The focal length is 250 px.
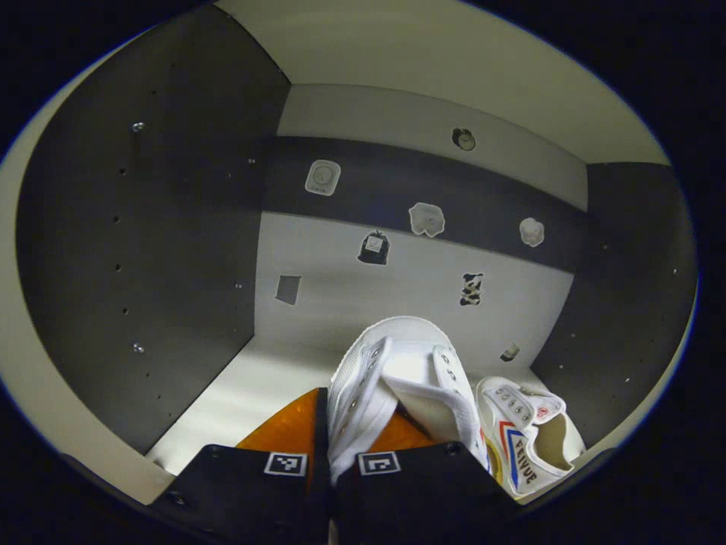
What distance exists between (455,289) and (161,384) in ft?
0.998

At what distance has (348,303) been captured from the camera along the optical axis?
0.273 m

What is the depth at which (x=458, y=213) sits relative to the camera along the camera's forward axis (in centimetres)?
24.2

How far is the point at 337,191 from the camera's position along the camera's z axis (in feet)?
0.772

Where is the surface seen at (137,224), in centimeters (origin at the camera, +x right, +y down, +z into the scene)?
(-11.8, -3.0, 8.4)

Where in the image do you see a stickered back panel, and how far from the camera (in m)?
[410,280], 0.265 m

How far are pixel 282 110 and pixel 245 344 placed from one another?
0.321 metres

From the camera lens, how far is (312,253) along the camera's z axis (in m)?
0.256

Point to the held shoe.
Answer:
(527, 435)

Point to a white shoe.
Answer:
(402, 363)

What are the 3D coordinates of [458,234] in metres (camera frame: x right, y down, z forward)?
(0.106, -0.047, 0.249)

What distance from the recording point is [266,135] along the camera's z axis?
7.89 inches

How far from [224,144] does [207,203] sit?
5.8cm

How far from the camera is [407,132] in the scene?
0.214 metres

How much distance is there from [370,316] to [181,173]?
0.246 meters

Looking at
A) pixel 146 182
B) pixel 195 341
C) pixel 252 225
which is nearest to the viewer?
pixel 146 182

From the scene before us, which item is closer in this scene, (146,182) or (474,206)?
(146,182)

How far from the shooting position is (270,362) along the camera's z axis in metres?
0.237

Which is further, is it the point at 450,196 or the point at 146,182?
the point at 450,196

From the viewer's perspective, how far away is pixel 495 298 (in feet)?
0.896
